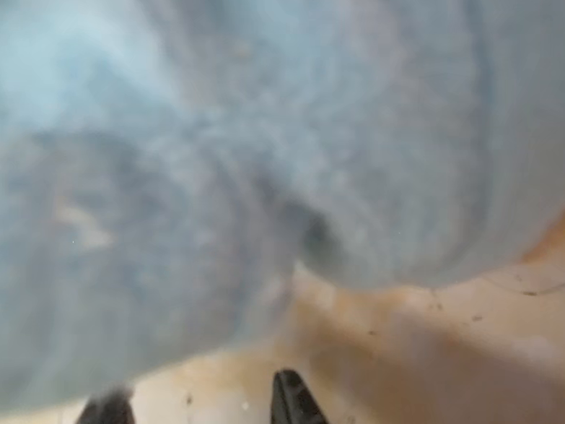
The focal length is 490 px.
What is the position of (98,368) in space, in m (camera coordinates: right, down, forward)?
(-0.023, 0.017, 0.059)

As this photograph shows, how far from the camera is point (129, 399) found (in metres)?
0.15

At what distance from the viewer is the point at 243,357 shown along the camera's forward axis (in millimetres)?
145

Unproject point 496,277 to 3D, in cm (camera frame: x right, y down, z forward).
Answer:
(5.3, 1.4, 14.1)

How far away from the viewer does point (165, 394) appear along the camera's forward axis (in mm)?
146

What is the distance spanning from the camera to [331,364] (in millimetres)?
142

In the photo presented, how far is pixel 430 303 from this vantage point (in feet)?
0.47

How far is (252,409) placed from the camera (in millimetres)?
142

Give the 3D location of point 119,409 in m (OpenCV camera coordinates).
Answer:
(-0.032, 0.035, 0.096)

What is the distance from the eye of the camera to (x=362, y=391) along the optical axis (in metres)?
0.14

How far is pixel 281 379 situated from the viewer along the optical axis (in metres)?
0.10

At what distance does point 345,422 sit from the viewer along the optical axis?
0.451ft
